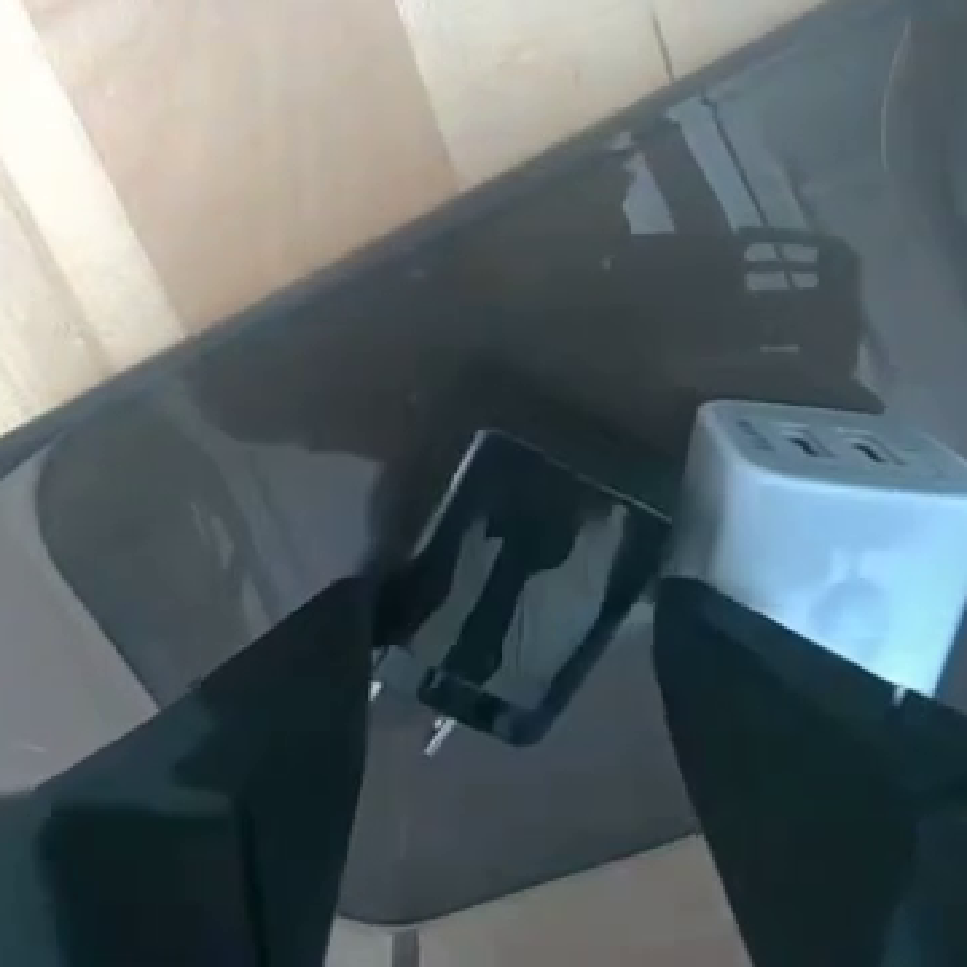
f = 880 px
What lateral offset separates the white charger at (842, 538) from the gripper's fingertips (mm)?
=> right 39 millimetres
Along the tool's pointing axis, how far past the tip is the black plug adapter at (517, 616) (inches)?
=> approximately 0.2 inches
